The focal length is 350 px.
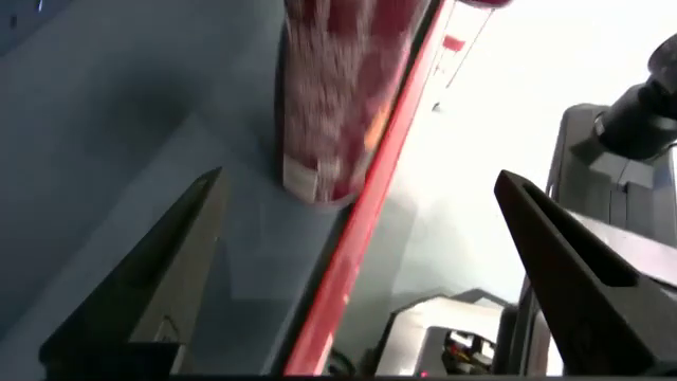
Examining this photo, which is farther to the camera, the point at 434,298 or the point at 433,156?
the point at 433,156

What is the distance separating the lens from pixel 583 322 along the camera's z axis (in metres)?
0.083

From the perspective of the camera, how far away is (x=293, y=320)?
0.210m

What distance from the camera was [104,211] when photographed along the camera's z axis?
225 millimetres

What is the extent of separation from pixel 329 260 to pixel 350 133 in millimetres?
94

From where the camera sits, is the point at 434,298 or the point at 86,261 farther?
the point at 434,298

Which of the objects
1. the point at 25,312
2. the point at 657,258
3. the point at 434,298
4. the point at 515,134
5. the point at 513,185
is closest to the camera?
the point at 513,185

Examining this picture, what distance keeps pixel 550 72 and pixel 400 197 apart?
1130 mm

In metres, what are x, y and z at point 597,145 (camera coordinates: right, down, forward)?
(0.365, -0.073, 0.487)

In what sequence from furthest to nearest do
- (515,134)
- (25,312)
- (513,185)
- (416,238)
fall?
(515,134) → (416,238) → (25,312) → (513,185)

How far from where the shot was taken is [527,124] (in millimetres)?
1744

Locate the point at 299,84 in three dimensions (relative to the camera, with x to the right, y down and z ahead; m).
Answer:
(-0.017, -0.051, 0.155)

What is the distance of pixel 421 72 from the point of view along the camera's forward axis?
1.100 ft

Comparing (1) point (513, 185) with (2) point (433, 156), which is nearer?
(1) point (513, 185)

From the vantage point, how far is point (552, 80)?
5.803ft

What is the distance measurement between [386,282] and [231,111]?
103.7 cm

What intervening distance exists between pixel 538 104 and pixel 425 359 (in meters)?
1.505

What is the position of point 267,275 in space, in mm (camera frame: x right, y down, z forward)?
(-45, 49, 219)

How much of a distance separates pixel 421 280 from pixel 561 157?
32.42 inches

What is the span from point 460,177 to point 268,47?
1.329m

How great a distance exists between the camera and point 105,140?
248 mm

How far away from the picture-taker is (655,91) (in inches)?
16.65

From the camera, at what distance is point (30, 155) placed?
0.236 meters
